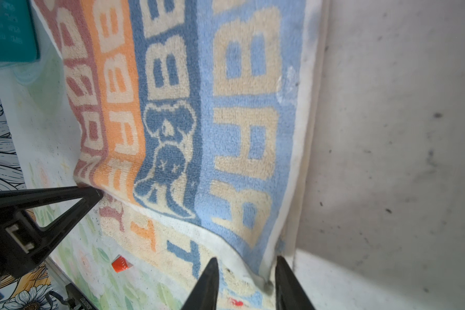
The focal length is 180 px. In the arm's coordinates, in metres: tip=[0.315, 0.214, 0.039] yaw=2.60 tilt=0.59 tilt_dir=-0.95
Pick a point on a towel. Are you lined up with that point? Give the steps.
Towel: pixel (189, 77)
Spot straight below the gripper: (254, 253)
Error right in the picture: about -0.045 m
Error up in the picture: about 0.093 m
Picture right, in the arm's axes = (cos(yaw), sin(yaw)) = (cos(2.60), sin(2.60)) = (-0.857, 0.516)
Picture up, in the arm's axes = (-sin(yaw), cos(yaw)) = (-0.516, -0.857)
Move = error right * picture right + error up * picture up = -0.045 * (-0.857, 0.516) + 0.093 * (-0.516, -0.857) = (-0.009, -0.103) m
Target = tip + move = (0.315, 0.214) + (-0.009, -0.103) = (0.306, 0.111) m
Length of the move = sqrt((-0.009)^2 + (-0.103)^2) = 0.103 m
Lined up (within 0.02 m)? 0.103 >= 0.02, so no
